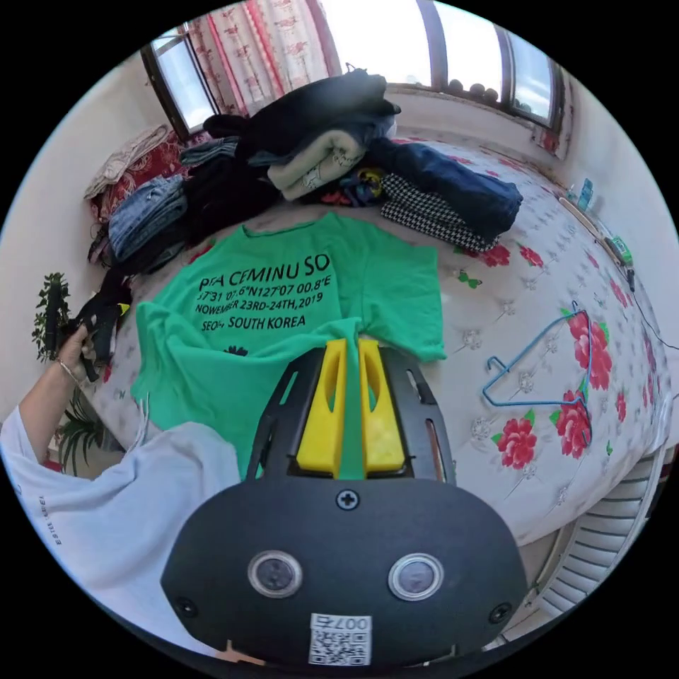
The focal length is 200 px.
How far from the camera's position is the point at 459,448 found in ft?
0.803

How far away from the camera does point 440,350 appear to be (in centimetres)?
28.4

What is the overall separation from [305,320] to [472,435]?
0.344 metres

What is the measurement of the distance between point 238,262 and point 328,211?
1.000 feet

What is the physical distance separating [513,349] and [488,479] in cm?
23.4

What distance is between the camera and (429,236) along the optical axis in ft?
1.396

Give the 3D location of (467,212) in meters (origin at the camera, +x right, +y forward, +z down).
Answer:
(0.259, 0.290, -0.261)

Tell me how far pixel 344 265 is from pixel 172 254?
734 mm

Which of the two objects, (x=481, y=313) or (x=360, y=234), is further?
(x=360, y=234)

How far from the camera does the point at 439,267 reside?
1.248 feet

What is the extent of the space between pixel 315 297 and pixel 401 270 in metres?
0.181

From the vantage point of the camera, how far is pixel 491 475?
0.214 metres

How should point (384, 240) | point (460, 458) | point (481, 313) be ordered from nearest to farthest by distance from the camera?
point (460, 458) → point (481, 313) → point (384, 240)

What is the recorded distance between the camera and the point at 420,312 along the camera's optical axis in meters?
0.320

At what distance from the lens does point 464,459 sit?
236 mm

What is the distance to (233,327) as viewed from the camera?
15.07 inches

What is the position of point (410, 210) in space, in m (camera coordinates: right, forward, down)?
(0.185, 0.414, -0.338)

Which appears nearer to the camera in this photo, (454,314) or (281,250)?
(454,314)

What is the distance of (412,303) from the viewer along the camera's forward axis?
331 mm

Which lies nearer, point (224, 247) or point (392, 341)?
point (392, 341)

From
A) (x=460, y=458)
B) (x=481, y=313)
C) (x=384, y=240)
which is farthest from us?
(x=384, y=240)

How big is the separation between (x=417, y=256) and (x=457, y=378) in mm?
266

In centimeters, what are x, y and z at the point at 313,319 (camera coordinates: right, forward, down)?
(-4.2, 35.6, -4.6)
